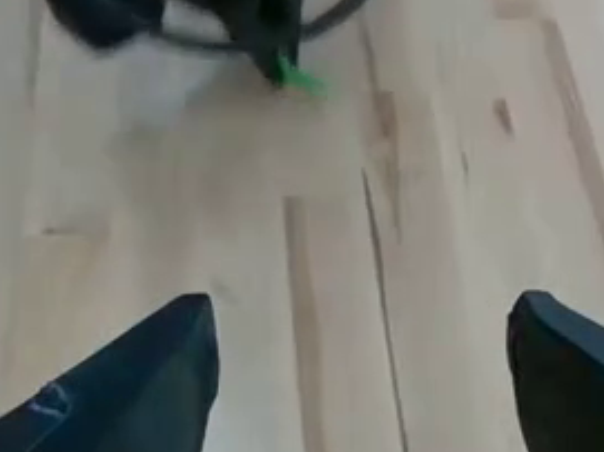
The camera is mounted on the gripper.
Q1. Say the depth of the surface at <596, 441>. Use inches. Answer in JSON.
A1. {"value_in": 3.2}

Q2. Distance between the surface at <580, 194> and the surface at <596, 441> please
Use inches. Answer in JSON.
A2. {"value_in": 12.9}

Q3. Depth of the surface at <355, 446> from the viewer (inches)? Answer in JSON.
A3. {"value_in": 12.9}

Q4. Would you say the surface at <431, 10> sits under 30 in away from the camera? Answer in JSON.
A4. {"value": true}

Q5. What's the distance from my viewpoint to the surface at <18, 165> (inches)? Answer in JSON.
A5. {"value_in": 14.9}

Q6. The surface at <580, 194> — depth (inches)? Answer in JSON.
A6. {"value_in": 15.2}

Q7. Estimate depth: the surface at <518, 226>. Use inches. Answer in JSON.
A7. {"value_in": 14.8}

